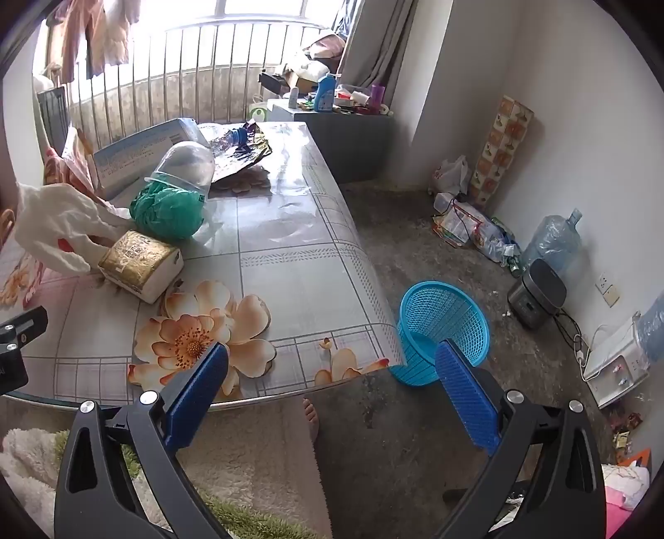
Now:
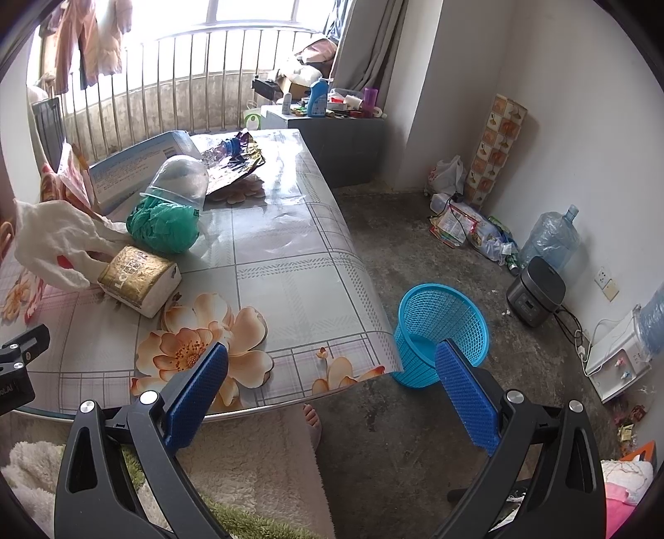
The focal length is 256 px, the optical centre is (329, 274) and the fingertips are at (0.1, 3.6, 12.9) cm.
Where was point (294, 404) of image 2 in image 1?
[296, 395]
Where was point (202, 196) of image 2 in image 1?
[207, 183]
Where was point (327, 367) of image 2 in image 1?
[330, 357]
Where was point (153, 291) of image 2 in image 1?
[155, 276]
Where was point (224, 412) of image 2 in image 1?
[224, 401]
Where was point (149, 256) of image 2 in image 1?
[151, 241]
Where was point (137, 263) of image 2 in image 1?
[139, 247]
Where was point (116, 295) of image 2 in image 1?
[117, 280]
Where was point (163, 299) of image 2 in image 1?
[165, 285]
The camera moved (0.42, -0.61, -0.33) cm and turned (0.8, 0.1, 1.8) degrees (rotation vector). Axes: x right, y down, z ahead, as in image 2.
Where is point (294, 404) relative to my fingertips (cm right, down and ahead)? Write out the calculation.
Match in image 1: (296, 395)
Lens distortion: too large to triangulate
Estimated depth ≈ 16.9 cm
Right of the camera ≈ -2.5 cm
Down from the camera ≈ 9.5 cm
Offset = (right, down, depth) − fingertips = (-2.5, 9.5, 16.9) − (0.1, 3.6, 12.9) = (-2.6, 5.9, 4.0) cm
Between the fingers? no
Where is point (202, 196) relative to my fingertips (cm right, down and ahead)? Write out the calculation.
Match in image 1: (207, 183)
Lens distortion: too large to triangulate
Estimated depth ≈ 25.1 cm
Right of the camera ≈ -14.2 cm
Down from the camera ≈ -8.7 cm
Offset = (right, down, depth) − fingertips = (-14.2, -8.7, 25.1) − (0.1, 3.6, 12.9) = (-14.3, -12.3, 12.2) cm
Between the fingers? no
